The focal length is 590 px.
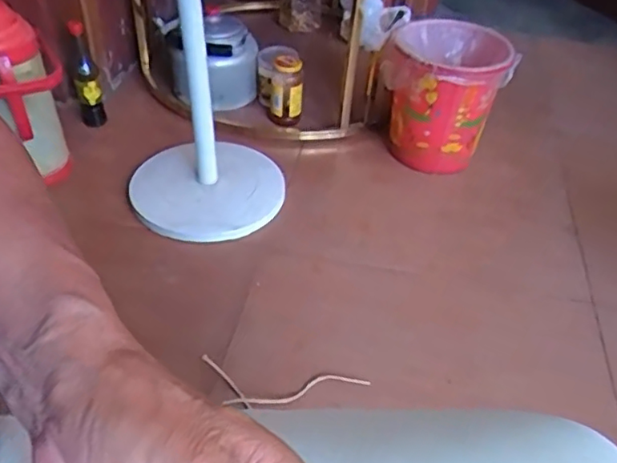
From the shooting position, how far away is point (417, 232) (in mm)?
1169

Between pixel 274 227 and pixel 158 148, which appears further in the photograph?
pixel 158 148

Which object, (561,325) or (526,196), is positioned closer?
(561,325)

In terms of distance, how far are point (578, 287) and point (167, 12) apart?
4.107ft

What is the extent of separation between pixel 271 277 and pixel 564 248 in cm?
55.2

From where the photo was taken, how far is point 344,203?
123.1 centimetres

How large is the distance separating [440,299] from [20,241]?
0.829 meters

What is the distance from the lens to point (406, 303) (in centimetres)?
102.8

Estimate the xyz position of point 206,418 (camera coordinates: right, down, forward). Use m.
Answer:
(-0.039, 0.071, 0.223)

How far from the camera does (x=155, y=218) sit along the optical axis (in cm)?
107.5

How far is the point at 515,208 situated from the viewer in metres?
1.198

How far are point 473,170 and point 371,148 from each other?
0.769 ft

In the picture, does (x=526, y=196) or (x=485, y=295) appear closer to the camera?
(x=485, y=295)

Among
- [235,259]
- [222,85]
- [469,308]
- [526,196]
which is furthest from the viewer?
[222,85]

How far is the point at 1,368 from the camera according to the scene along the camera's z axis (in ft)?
0.846

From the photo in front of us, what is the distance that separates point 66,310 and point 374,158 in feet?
3.619

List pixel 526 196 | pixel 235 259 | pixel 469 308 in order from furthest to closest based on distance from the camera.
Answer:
1. pixel 526 196
2. pixel 235 259
3. pixel 469 308

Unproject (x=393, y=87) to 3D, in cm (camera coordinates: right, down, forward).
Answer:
(18.0, -30.3, 123.9)

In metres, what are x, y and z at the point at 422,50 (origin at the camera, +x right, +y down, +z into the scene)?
(0.251, -0.399, 1.291)

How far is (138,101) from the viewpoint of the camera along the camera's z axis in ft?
4.667

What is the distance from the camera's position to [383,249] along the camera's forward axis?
1111 millimetres

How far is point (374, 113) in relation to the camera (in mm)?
1368

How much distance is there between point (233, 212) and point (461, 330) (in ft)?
1.518
